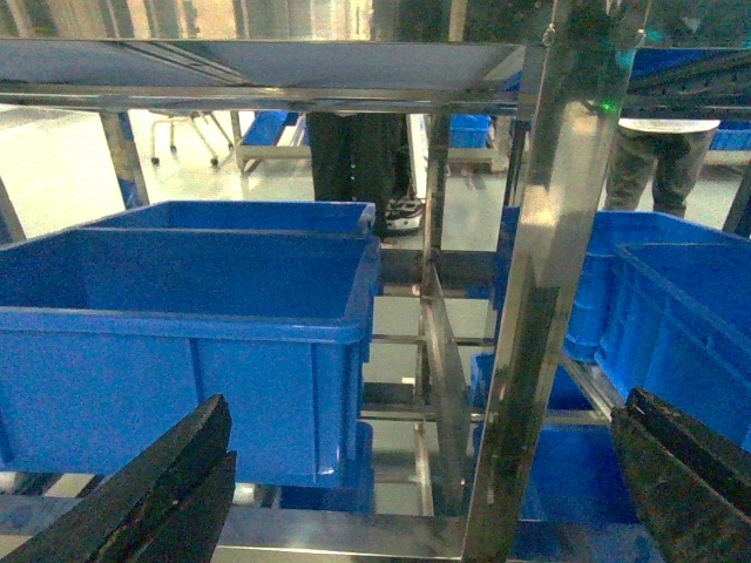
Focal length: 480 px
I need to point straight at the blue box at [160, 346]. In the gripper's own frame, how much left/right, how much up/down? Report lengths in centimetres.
It's 19.2 cm left and 16.5 cm down in the gripper's frame.
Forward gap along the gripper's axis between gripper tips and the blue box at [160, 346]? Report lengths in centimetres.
23.7 cm ahead.
